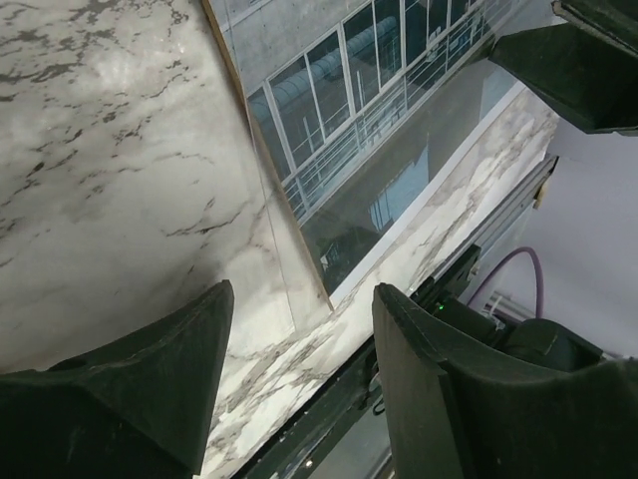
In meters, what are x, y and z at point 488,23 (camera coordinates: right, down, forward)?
(0.090, -0.119, 0.208)

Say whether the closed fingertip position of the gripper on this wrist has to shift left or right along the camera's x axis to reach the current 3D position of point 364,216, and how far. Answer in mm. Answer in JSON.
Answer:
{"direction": "right", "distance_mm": 29}

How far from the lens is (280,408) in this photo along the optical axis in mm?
256

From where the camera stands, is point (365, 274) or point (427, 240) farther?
point (427, 240)

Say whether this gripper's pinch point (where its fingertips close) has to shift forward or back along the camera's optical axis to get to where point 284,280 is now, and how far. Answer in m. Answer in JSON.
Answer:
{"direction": "forward", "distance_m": 0.037}

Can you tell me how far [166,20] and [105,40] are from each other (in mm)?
16

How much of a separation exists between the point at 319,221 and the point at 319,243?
0.046ft

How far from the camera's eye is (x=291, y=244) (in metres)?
0.176

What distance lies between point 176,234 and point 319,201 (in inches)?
2.58

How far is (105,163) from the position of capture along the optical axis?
9.8cm

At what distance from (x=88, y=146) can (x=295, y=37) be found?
0.222ft

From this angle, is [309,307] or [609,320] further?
[609,320]

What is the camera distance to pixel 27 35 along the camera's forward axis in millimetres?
76

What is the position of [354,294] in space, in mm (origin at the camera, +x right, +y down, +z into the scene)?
(21, 33, 257)

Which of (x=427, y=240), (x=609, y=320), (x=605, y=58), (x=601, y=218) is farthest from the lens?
(x=609, y=320)

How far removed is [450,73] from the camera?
7.96 inches

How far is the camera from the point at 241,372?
0.197 m

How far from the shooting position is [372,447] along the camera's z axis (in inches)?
22.12

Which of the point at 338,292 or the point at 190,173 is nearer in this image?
the point at 190,173

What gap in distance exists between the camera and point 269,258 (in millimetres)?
169

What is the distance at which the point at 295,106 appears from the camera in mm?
133

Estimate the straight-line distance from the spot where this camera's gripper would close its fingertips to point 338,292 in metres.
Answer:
0.089

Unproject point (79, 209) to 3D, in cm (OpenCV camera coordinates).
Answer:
(-6.2, -0.9, 9.9)

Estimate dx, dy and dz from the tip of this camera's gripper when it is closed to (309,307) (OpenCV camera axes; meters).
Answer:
(0.000, 0.017, 0.069)

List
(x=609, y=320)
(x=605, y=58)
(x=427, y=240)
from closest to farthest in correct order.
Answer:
(x=605, y=58), (x=427, y=240), (x=609, y=320)

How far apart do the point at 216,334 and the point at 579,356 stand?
1.094ft

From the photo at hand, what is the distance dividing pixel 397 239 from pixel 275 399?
0.428 ft
